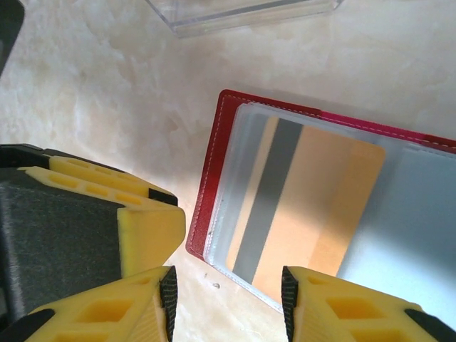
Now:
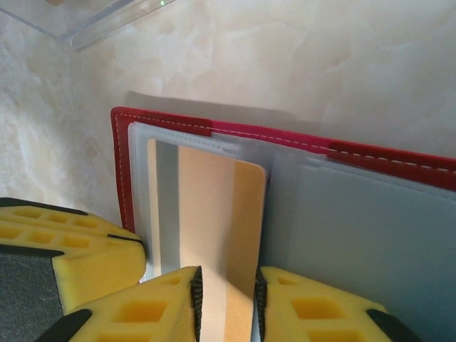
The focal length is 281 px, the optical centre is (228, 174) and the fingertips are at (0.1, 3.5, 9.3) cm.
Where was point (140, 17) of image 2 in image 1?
[260, 22]
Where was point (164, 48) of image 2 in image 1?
[279, 50]
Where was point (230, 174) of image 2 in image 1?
[349, 152]
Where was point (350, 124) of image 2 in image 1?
[438, 126]
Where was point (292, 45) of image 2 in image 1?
[399, 66]
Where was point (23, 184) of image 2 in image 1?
[68, 149]
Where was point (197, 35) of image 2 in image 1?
[314, 46]
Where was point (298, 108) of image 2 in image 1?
[395, 111]
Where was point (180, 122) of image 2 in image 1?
[291, 108]
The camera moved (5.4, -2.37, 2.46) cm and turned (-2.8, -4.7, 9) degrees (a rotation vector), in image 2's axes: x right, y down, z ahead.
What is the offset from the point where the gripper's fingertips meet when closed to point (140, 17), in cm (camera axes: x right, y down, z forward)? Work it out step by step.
Match in image 1: (260, 22)
Lens distortion: small
Without the rotation = (260, 22) rotated by (2.8, 4.7, -9) degrees = (258, -3)
Disparity in x = 258 - 140 = 118 px
Pixels from centre = 258 - 228 = 30 px
Depth = (focal length * move right - pixels from centre * move ahead) / disparity = (281 * 5.4 - 30 * 2.46) / 118 = (1517.4 - 73.8) / 118 = 1443.6 / 118 = 12.2 cm
Right of the camera = (x - centre x) * depth / focal length = (140 - 228) * 12.2 / 281 = -3.8 cm
Down from the camera = (y - centre y) * depth / focal length = (17 - 174) * 12.2 / 281 = -6.8 cm
From the fingertips = (right, down, depth) - fingertips = (-3.8, -6.8, 12.2) - (0.1, 3.5, 9.3) = (-3.9, -10.3, 2.9) cm
Between the fingers? no
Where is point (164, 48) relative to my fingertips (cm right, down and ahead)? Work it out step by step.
Match in image 1: (279, 50)
Lens distortion: small
Without the rotation = (279, 50) rotated by (2.8, 4.7, -9) degrees = (283, 22)
Disparity in x = 283 - 164 = 119 px
Pixels from centre = 283 - 228 = 55 px
Depth = (focal length * move right - pixels from centre * move ahead) / disparity = (281 * 5.4 - 55 * 2.46) / 119 = (1517.4 - 135.3) / 119 = 1382.1 / 119 = 11.6 cm
Right of the camera = (x - centre x) * depth / focal length = (164 - 228) * 11.6 / 281 = -2.6 cm
Down from the camera = (y - centre y) * depth / focal length = (48 - 174) * 11.6 / 281 = -5.2 cm
From the fingertips = (right, down, depth) - fingertips = (-2.6, -5.2, 11.6) - (0.1, 3.5, 9.3) = (-2.7, -8.7, 2.3) cm
Between the fingers? no
